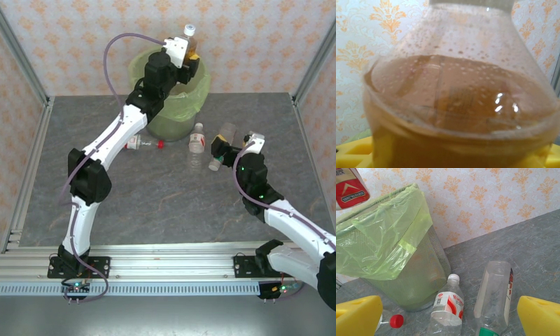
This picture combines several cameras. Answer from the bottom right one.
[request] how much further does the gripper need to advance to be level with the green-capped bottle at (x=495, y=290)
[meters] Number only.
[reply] 0.141
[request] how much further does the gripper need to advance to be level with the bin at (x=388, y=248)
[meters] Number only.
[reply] 0.153
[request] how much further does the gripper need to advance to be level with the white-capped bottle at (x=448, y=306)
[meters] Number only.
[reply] 0.138
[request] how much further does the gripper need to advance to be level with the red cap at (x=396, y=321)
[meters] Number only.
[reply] 0.159
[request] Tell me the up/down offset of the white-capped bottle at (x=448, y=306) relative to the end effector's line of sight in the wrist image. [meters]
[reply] 0.158 down
